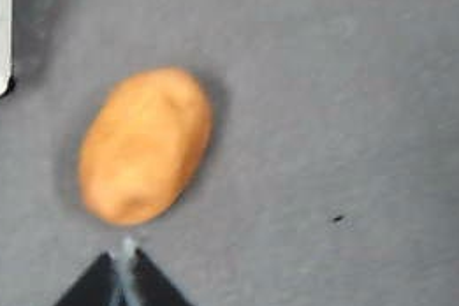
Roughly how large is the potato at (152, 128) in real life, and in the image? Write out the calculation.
Physical size ≈ 9.1 cm
Edge pixels: (106, 220), (182, 69)
Size in the image = √((182 - 106)² + (220 - 69)²) = 169 px
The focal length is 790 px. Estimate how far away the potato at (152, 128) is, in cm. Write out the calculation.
Distance = focal length · physical size / size in the image = 790 · 9.1 / 169 = 42.5 cm
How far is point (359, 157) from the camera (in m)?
0.416
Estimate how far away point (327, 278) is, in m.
0.388
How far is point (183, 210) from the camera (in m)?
0.434
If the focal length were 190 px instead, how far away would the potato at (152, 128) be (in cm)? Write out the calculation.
Distance = focal length · physical size / size in the image = 190 · 9.1 / 169 = 10.2 cm
